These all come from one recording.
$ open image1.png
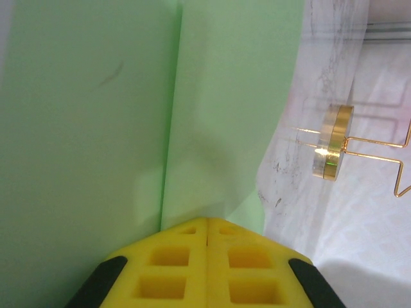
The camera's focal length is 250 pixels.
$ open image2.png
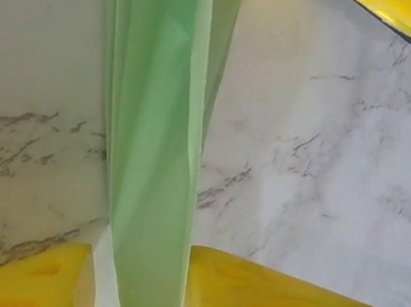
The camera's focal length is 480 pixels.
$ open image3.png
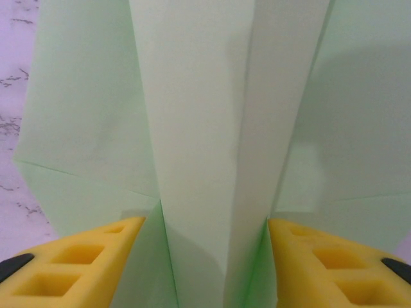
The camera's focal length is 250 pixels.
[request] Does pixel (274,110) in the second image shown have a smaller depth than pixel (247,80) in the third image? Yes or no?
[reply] No
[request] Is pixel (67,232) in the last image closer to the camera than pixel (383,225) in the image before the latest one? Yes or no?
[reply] Yes
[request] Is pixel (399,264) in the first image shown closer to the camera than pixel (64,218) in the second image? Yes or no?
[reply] No
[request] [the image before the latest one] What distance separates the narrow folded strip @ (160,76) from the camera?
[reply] About 3.7 inches
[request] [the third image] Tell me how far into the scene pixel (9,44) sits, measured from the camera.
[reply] About 3.6 inches
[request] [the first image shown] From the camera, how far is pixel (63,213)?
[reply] About 2.0 inches
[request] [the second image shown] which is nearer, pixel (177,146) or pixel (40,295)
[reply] Pixel (40,295)
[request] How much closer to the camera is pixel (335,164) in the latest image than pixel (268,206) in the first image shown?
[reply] 3.9 inches
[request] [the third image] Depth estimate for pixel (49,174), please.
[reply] About 3.6 inches
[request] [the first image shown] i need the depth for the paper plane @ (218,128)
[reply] About 3.3 inches
